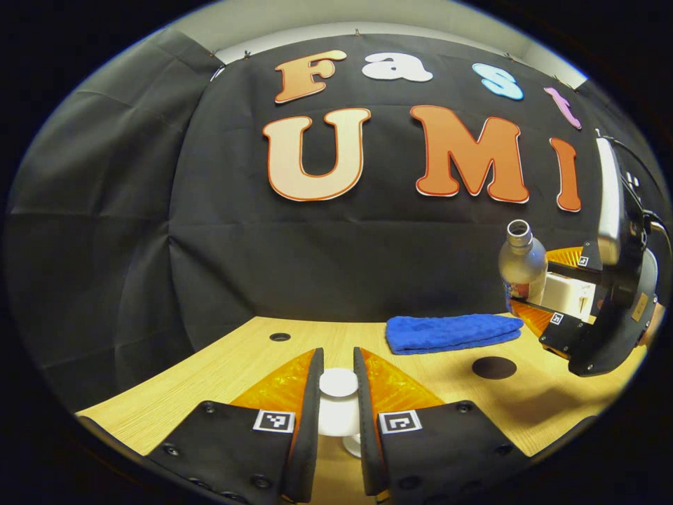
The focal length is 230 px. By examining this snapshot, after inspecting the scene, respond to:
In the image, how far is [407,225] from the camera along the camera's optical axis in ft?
1.870

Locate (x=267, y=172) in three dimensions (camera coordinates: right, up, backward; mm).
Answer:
(-206, 274, -610)

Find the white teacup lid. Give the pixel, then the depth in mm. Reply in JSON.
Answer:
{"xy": [338, 384], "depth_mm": 96}

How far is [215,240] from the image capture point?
62.2 centimetres

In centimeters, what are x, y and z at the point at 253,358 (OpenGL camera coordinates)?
(-18.3, -26.3, -41.8)

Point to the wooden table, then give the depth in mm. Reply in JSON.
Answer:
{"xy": [221, 379], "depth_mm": 310}

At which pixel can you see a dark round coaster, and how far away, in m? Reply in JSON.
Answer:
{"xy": [493, 367], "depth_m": 0.303}

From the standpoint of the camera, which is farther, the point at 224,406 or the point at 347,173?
the point at 347,173

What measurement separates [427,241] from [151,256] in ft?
2.615

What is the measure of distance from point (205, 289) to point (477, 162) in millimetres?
923

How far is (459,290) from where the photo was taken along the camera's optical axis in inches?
22.27

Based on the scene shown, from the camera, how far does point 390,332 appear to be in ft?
1.705

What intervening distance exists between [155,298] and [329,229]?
0.583 meters

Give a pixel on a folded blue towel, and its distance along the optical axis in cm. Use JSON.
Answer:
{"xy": [453, 332], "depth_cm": 45.0}

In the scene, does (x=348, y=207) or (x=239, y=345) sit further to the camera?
(x=348, y=207)

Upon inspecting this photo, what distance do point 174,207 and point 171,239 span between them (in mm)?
120

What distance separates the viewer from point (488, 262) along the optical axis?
0.529m

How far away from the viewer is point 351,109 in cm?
53.3

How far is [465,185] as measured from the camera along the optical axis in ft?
1.686

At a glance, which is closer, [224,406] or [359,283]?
[224,406]

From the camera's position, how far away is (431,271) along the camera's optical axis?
1.899ft

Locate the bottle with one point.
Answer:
(521, 261)
